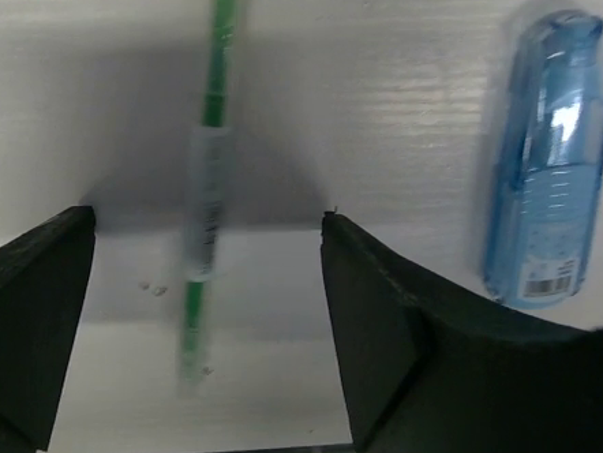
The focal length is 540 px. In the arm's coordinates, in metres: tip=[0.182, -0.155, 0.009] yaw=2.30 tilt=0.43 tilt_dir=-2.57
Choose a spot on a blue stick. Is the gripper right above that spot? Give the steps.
Blue stick: pixel (547, 164)
Where the gripper would land: (203, 216)
Error right in the picture ≈ 0.087 m
Error up in the picture ≈ 0.021 m
Picture right, in the arm's axes = (cos(yaw), sin(yaw)) = (cos(2.30), sin(2.30)) = (-0.666, 0.746)
Picture up, in the arm's axes = (-sin(yaw), cos(yaw)) = (-0.746, -0.666)
Move = error right × picture right + error up × picture up = 0.087 × (-0.666, 0.746) + 0.021 × (-0.746, -0.666) = (-0.074, 0.051) m
New position = tip + move = (0.182, -0.155) + (-0.074, 0.051) = (0.108, -0.104) m
Length of the move = √((-0.074)² + 0.051²) = 0.090 m
Lined up (within 0.02 m)? 0.090 ≥ 0.02, so no
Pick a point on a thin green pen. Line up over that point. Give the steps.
Thin green pen: pixel (212, 143)
Where the gripper would land: (203, 216)
Error right in the picture ≈ 0.003 m
Error up in the picture ≈ 0.023 m
Picture right, in the arm's axes = (cos(yaw), sin(yaw)) = (cos(2.30), sin(2.30)) = (-0.666, 0.746)
Picture up, in the arm's axes = (-sin(yaw), cos(yaw)) = (-0.746, -0.666)
Move = error right × picture right + error up × picture up = 0.003 × (-0.666, 0.746) + 0.023 × (-0.746, -0.666) = (-0.019, -0.013) m
New position = tip + move = (0.182, -0.155) + (-0.019, -0.013) = (0.163, -0.168) m
Length of the move = √((-0.019)² + (-0.013)²) = 0.023 m
Lined up to begin with (within 0.02 m)? 0.023 ≥ 0.02, so no
